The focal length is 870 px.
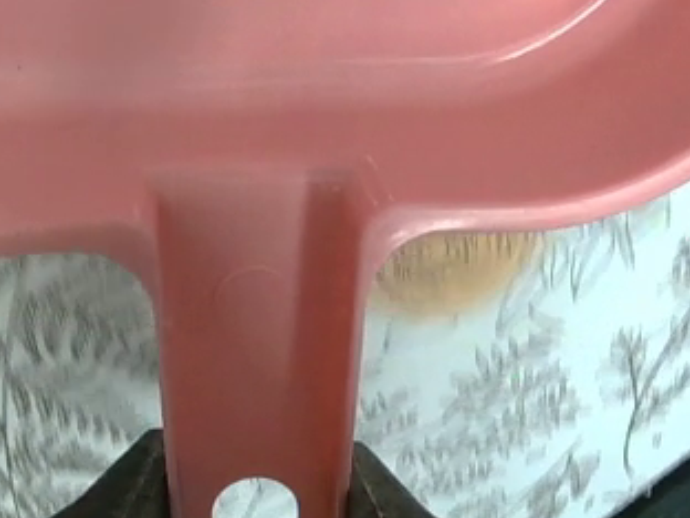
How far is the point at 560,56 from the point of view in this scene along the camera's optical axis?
129 millimetres

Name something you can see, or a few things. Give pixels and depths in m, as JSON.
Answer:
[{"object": "pink dustpan", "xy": [239, 12], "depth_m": 0.122}]

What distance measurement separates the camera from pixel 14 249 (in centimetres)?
10.2

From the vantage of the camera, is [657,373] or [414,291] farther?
[657,373]

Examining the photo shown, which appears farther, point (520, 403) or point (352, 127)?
point (520, 403)

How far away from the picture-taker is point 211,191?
10.9cm

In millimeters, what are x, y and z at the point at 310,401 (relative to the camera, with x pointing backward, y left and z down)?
(-119, 5, 20)

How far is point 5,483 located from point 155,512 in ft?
0.34

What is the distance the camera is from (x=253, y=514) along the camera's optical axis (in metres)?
0.22

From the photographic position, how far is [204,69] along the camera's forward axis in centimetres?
12.3

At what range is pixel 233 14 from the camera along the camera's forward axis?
0.12 meters

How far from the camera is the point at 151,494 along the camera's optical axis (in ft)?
0.36

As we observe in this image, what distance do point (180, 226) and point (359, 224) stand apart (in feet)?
0.07

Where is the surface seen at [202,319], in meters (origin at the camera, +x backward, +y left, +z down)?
(-0.113, 0.019, 0.008)

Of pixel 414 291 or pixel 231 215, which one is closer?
pixel 231 215

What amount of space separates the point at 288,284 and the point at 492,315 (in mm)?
81

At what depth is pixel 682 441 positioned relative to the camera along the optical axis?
9.26 inches

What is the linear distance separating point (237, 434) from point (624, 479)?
0.16 meters
